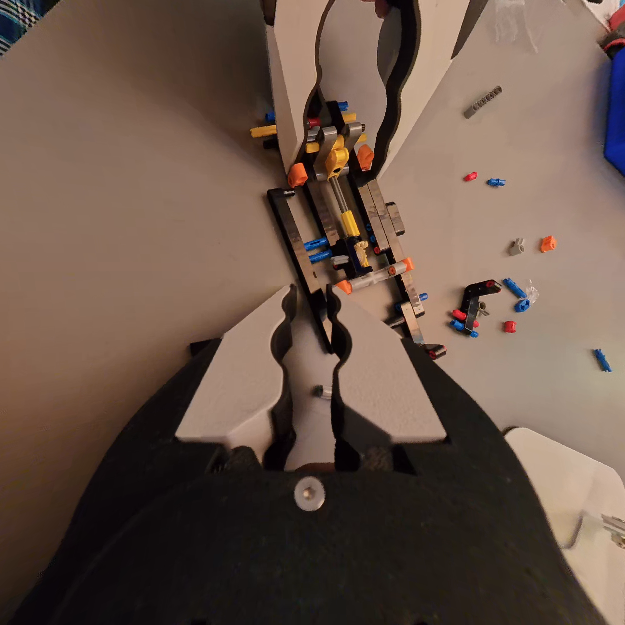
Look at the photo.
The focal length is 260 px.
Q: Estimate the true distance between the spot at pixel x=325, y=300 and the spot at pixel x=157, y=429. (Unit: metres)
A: The distance is about 0.110 metres.
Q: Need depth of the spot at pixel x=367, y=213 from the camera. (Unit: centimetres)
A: I'd estimate 17.0 centimetres.
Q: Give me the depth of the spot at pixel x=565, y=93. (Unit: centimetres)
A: Looks like 30.6 centimetres.
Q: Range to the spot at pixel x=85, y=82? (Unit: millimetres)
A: Roughly 132 millimetres from the viewpoint.
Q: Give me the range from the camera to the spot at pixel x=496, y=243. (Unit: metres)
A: 0.228 metres or so.
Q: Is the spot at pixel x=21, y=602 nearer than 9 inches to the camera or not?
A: Yes.
